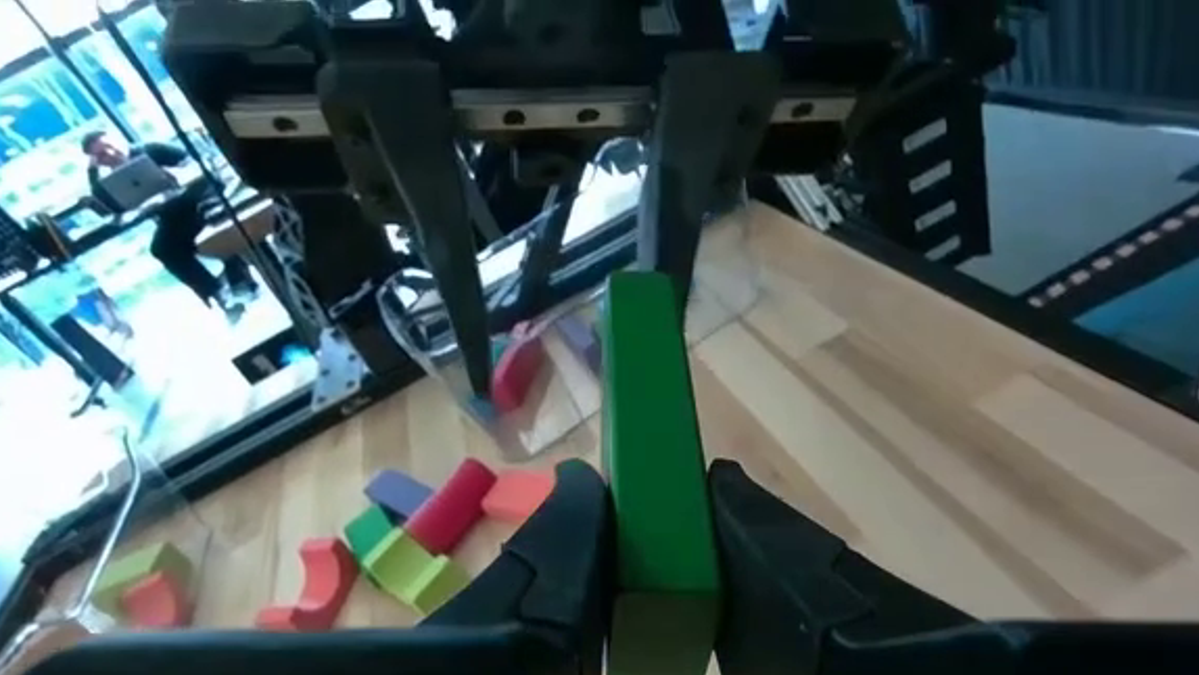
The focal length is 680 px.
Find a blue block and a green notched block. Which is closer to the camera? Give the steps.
Blue block: pixel (395, 490), depth ≈ 46.0 cm
Green notched block: pixel (665, 617), depth ≈ 8.6 cm
Comparison: 8.6 < 46.0
Closer to the camera: green notched block
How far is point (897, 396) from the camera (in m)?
0.366
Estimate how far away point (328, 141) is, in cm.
18.9
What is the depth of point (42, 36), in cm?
313.3
